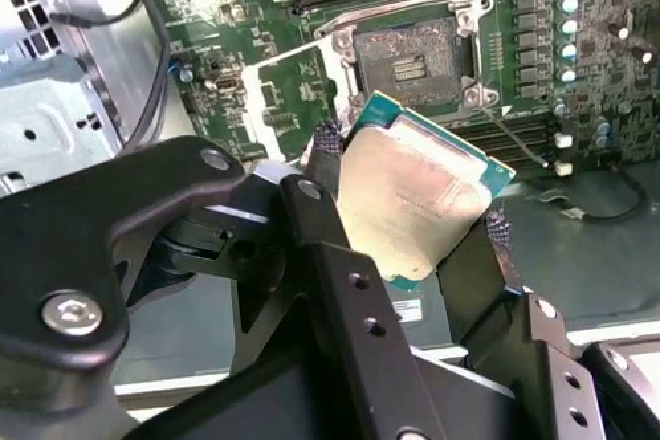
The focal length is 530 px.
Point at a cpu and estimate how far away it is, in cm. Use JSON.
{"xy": [411, 200], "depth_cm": 14.4}
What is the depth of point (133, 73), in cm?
33.6
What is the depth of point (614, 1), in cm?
29.0
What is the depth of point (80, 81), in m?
0.25
